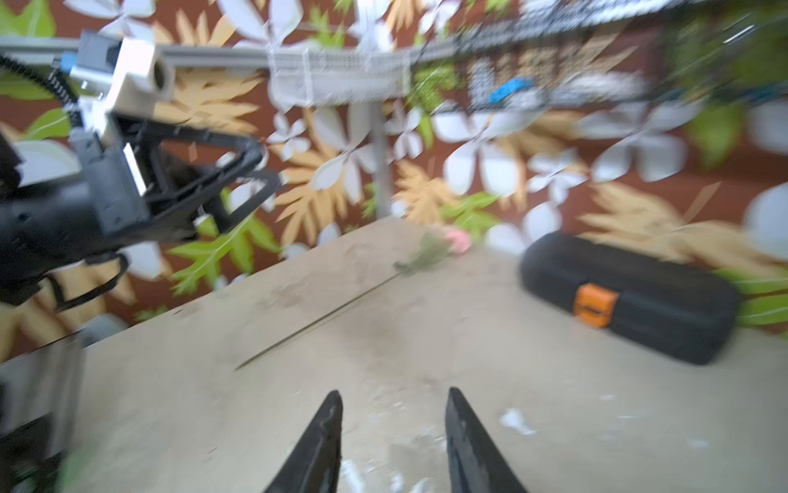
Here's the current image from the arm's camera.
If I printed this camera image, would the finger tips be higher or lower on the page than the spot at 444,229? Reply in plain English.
In the camera image, the finger tips appear lower than the spot at 444,229.
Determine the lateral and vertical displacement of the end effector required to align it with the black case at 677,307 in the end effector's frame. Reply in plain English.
Move the gripper 13.1 in right and 4.6 in down.
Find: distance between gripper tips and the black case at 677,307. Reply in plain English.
The black case at 677,307 is 16.0 in away.
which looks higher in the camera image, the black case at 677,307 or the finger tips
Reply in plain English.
The black case at 677,307 is higher in the camera image.
